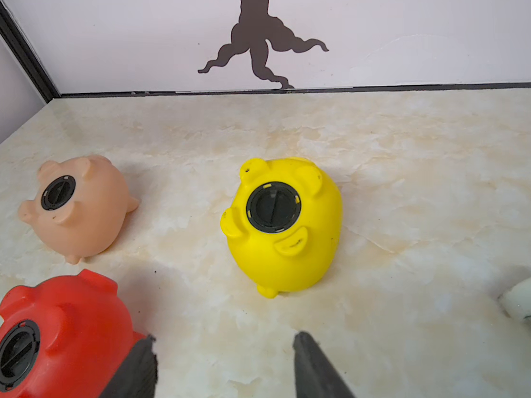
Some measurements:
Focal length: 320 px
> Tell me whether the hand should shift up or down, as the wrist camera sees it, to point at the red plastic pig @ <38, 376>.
down
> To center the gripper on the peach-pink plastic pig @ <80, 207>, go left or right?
left
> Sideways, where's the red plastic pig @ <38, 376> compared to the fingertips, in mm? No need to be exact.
left 129
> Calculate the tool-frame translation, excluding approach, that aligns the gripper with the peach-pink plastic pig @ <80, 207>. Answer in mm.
left 157; down 100
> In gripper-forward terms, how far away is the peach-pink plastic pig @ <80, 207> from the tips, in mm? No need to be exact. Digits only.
232
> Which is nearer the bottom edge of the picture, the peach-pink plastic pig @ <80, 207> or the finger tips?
the finger tips
